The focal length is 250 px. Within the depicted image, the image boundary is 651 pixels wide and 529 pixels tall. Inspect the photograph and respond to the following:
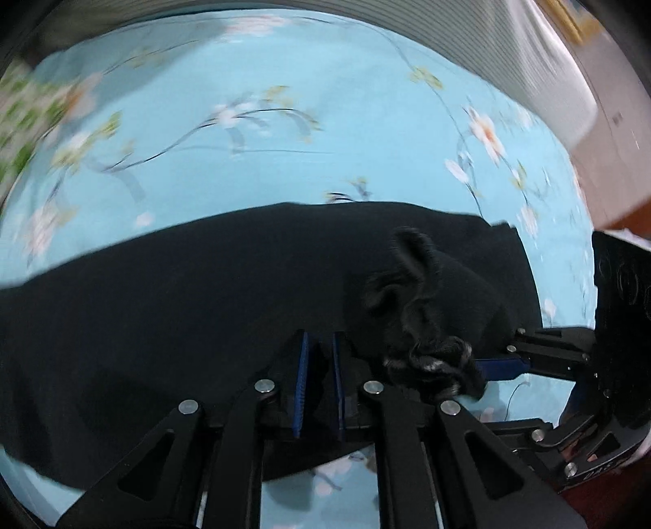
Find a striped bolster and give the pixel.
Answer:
(407, 24)

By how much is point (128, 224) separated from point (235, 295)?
4.34 inches

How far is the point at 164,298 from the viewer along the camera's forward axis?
4.31 inches

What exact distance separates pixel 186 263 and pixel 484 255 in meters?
0.20

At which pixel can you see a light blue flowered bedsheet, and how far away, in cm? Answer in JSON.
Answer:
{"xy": [284, 162], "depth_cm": 19.0}

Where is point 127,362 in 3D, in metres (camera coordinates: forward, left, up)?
(0.097, 0.102, -0.047)

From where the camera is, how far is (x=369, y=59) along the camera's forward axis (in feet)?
0.77

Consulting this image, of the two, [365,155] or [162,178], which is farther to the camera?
[365,155]

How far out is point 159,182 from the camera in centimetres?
15.5

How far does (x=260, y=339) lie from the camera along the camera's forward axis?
121 mm

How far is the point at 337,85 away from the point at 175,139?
18.0 cm

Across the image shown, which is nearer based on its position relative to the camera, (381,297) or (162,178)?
(381,297)

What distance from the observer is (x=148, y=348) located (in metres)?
0.10

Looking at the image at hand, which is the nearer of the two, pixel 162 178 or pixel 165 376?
pixel 165 376

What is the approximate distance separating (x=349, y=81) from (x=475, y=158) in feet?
0.66

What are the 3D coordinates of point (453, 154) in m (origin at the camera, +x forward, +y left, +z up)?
(0.260, -0.167, 0.150)

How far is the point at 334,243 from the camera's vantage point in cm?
13.8

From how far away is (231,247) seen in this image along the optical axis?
123 millimetres

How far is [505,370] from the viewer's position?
0.12 meters
